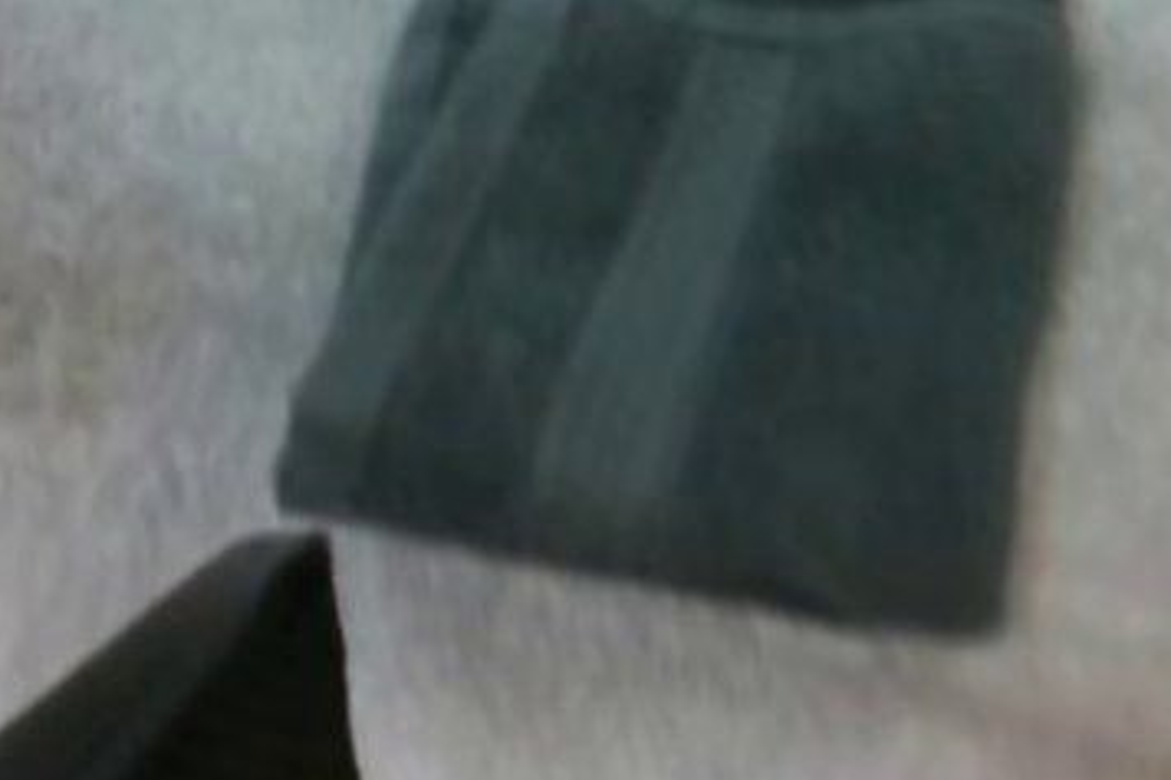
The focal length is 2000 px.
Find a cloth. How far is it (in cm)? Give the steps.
Position in the image: (692, 307)
Opposite edges: (362, 188), (1048, 291)
Apparent size = √((1048 - 362)² + (291 - 188)²) = 694 px
True size ≈ 15.4 cm
Depth = focal length × true size / apparent size = 2000 × 15.4 / 694 = 44.4 cm
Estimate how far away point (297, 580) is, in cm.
10.7
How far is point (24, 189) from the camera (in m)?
0.457
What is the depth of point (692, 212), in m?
0.438
